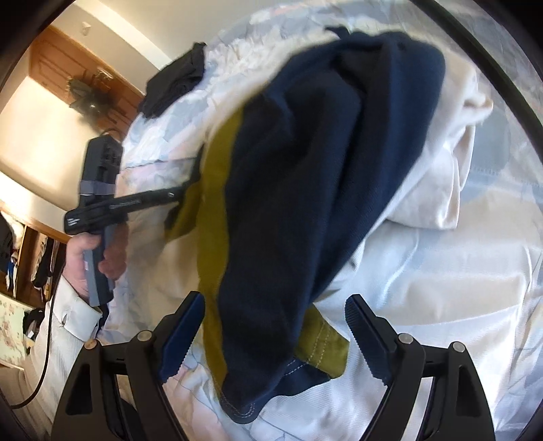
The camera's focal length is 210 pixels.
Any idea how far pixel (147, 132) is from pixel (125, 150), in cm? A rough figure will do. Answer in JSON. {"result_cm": 19}
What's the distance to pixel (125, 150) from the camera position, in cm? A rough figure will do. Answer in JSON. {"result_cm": 54}
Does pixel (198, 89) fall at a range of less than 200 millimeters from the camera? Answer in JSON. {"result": false}
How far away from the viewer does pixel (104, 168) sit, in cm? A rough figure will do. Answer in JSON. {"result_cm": 17}
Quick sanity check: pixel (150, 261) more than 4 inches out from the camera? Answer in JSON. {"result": true}
